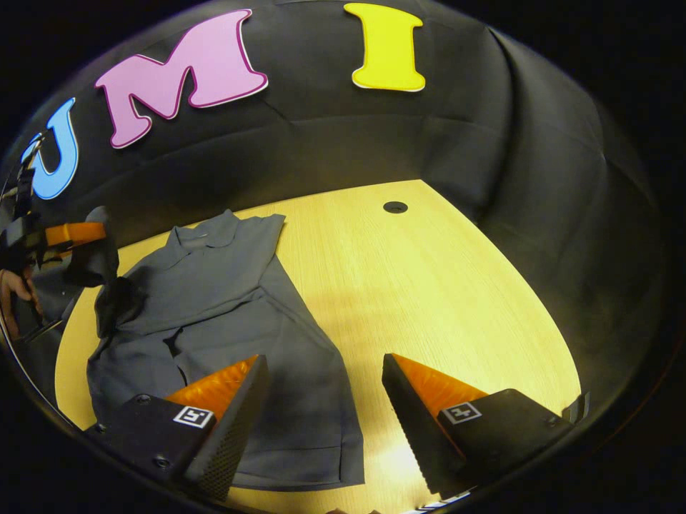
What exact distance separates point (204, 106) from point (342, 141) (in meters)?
0.305

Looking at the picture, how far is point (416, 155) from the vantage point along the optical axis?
1.700ft

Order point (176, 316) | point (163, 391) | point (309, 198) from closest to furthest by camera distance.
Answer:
point (163, 391) → point (176, 316) → point (309, 198)

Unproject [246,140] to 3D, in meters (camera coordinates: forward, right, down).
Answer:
(0.380, -0.187, -0.271)

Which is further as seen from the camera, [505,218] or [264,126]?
[505,218]

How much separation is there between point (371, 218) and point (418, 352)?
317mm

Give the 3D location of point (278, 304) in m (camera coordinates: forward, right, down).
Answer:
(0.288, -0.085, 0.071)

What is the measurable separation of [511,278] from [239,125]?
575 mm

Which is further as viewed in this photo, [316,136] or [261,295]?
[316,136]

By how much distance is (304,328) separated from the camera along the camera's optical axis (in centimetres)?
25.0

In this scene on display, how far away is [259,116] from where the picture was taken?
33.9cm

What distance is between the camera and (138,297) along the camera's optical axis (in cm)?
32.1

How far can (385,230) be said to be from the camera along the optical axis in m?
0.427

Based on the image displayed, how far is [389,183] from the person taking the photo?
0.591 m

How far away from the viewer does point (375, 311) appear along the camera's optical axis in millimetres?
290

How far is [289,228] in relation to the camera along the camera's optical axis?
468 mm

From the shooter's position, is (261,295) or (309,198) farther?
(309,198)

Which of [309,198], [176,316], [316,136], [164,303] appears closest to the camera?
[176,316]

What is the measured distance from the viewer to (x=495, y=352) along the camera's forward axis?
21.5 cm

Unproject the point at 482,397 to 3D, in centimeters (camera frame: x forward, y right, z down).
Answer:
(6.9, 6.5, 6.9)

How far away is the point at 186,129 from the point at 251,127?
137 millimetres

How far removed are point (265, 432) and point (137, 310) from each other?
1.197 feet

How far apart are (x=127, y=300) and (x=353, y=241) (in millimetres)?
471
